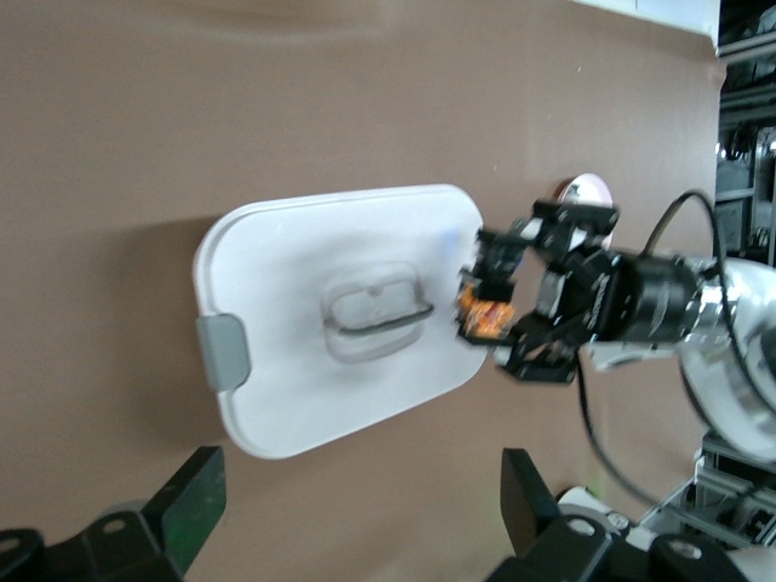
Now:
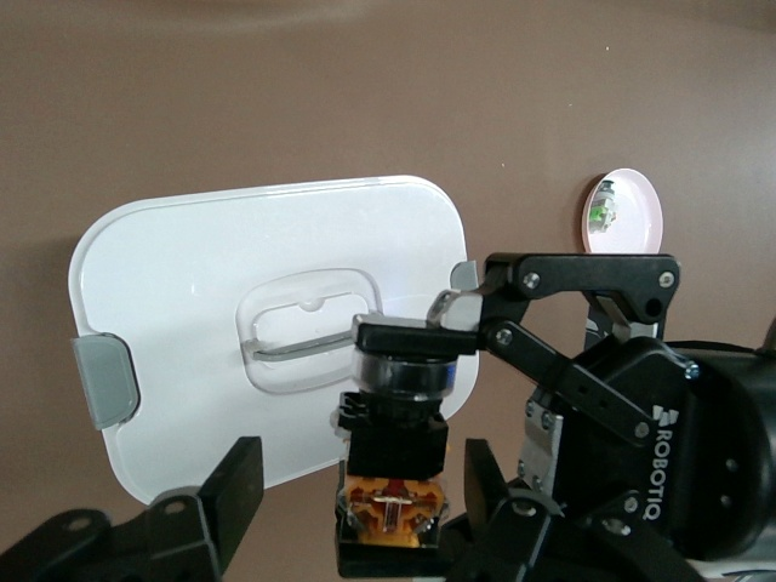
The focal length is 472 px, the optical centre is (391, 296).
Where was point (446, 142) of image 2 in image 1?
[452, 147]
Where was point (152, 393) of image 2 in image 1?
[261, 362]
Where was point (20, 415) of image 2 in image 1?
[106, 383]
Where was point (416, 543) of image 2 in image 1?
moved
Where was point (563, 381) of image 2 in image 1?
moved
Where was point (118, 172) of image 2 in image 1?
[188, 168]
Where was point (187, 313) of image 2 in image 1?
[287, 297]
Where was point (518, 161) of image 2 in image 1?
[507, 165]
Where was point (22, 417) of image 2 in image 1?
[108, 385]
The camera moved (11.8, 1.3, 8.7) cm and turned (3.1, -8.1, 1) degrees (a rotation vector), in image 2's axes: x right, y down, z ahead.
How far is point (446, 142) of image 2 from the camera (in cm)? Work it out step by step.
In image 1: (452, 147)
Lens distortion: small
With the camera's turn undone = (452, 147) rotated by (-3.1, 8.1, -1) degrees = (518, 169)
Disparity in x = 518 − 446 = 72 px
Pixels from centre = 518 − 391 = 127 px
Depth = (focal length × move right − pixels from centre × move ahead) ÷ disparity = (472 × 11.8 − 127 × 8.7) ÷ 72 = (5569.6 − 1104.9) ÷ 72 = 4464.7 ÷ 72 = 62.0 cm
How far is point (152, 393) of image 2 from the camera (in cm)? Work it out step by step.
In image 1: (261, 362)
Lens distortion: small
With the camera's turn undone = (261, 362) rotated by (-3.1, 8.1, -1) degrees = (331, 388)
Disparity in x = 331 − 152 = 179 px
Pixels from centre = 331 − 391 = -60 px
Depth = (focal length × move right − pixels from centre × move ahead) ÷ disparity = (472 × 11.8 − (-60) × 8.7) ÷ 179 = (5569.6 − (-522)) ÷ 179 = 6091.6 ÷ 179 = 34.0 cm
